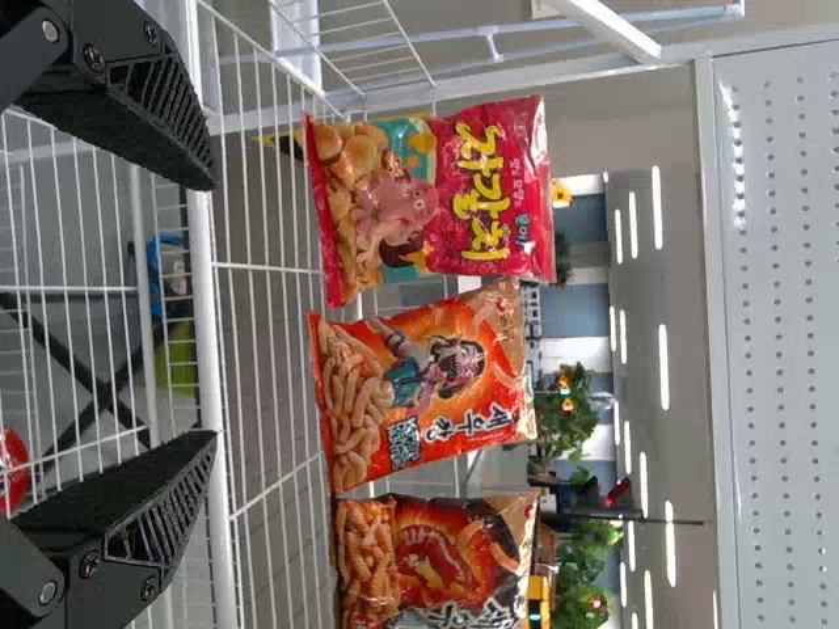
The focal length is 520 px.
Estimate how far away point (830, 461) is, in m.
0.45
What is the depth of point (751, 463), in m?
0.46
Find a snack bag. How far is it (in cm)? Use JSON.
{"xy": [424, 385], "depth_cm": 45.3}
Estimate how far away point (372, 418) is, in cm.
44.4
